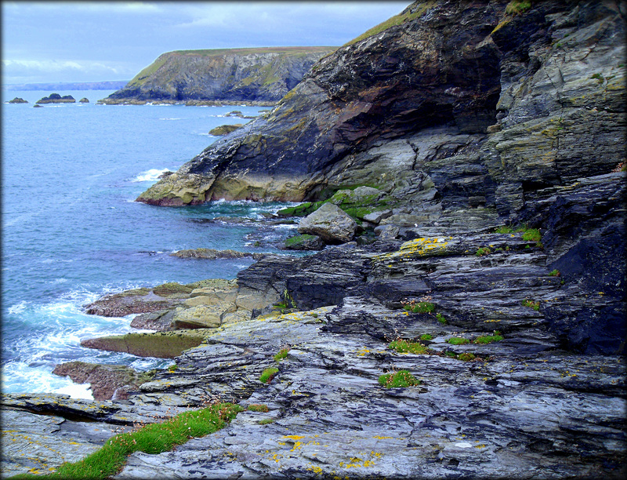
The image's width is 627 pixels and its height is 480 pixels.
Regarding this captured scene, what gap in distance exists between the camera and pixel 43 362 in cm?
2697

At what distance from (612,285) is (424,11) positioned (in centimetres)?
4424

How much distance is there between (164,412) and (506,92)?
102ft

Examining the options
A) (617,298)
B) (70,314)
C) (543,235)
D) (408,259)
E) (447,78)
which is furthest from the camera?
(447,78)

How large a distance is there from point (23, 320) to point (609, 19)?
148ft

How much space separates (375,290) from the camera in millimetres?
19156

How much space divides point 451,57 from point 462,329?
1601 inches

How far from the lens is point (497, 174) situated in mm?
27188

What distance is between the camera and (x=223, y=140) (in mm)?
64688

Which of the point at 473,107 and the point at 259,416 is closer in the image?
the point at 259,416

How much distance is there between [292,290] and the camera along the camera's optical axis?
25.3 m

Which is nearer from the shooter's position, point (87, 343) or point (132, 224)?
point (87, 343)

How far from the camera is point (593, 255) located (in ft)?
41.9

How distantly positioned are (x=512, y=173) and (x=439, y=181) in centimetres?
1399

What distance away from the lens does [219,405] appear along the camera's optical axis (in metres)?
12.8

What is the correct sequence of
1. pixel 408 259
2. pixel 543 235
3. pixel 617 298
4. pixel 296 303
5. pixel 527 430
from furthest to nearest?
pixel 296 303 → pixel 408 259 → pixel 543 235 → pixel 617 298 → pixel 527 430

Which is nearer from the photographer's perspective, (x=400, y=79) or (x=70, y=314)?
(x=70, y=314)

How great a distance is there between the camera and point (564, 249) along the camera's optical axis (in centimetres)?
1482

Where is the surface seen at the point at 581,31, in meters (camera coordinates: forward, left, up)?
(24.08, -16.16, 12.53)

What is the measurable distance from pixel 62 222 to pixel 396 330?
5286 centimetres

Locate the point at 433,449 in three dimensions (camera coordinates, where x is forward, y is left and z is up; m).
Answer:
(9.15, -2.75, -4.80)

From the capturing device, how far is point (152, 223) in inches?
2096

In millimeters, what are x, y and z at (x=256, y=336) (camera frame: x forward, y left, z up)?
(19359, 2750, -4647)
